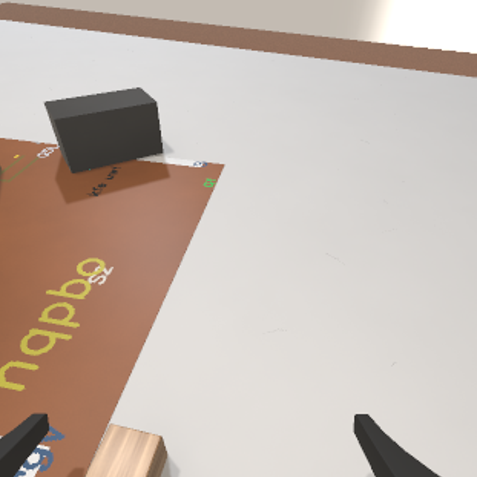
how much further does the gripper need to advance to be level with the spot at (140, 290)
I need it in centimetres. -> Depth-wise, along the approach, the spot at (140, 290) lies in front of the fingers by 8.0 centimeters.
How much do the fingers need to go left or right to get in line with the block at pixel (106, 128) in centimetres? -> Relative to the jaws, the side-to-side position of the block at pixel (106, 128) is 8.2 centimeters left.
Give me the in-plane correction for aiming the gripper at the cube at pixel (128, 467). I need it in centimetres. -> Lining the jaws up with the cube at pixel (128, 467) requires a translation of 2.2 centimeters left and 1.2 centimeters down.
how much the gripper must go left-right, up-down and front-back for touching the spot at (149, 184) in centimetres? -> To land the fingertips on the spot at (149, 184), translate the gripper 5.1 centimeters left, 7.9 centimeters up and 16.7 centimeters forward.
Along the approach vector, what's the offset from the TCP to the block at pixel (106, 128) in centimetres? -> Along the gripper's pointing direction, the block at pixel (106, 128) lies ahead of the fingertips by 17.7 centimeters.
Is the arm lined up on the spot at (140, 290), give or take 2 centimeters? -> nope
